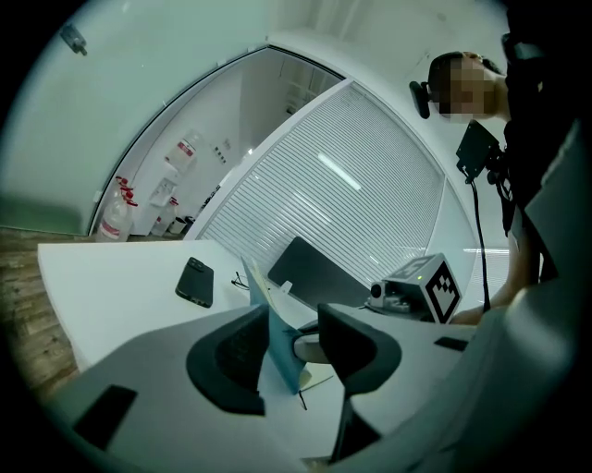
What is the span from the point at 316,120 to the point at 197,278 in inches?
39.40

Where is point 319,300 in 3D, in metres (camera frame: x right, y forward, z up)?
(0.125, 0.626, -0.316)

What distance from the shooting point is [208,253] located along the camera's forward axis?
0.428 meters

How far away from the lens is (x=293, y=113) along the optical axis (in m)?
2.412

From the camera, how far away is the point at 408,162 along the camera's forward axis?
32.61 inches

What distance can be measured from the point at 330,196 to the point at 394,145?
2.456ft

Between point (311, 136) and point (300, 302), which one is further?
point (311, 136)

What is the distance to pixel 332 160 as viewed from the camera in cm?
72.5

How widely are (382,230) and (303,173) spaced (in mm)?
569

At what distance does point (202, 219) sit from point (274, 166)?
1.448ft

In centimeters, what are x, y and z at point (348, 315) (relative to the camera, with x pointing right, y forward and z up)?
(3.5, 7.9, -5.2)

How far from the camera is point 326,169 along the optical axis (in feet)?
2.350

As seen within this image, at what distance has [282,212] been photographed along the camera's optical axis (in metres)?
0.674

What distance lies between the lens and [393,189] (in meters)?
0.784

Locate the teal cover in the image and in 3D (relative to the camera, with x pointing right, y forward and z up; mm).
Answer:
(280,346), at (-12, 108, -103)

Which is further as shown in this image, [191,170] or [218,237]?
[191,170]

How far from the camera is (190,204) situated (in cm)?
198.7
